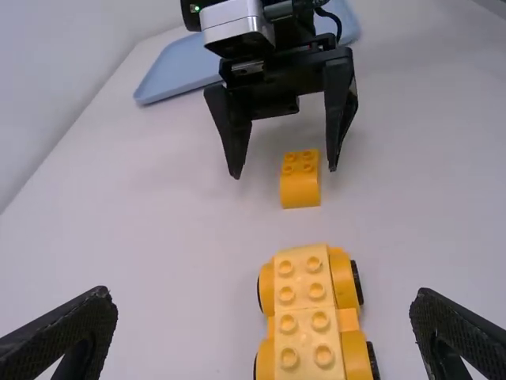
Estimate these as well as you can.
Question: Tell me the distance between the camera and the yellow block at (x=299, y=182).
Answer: The camera is 248 millimetres from the yellow block at (x=299, y=182).

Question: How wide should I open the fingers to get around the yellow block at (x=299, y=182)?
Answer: 32 millimetres wide.

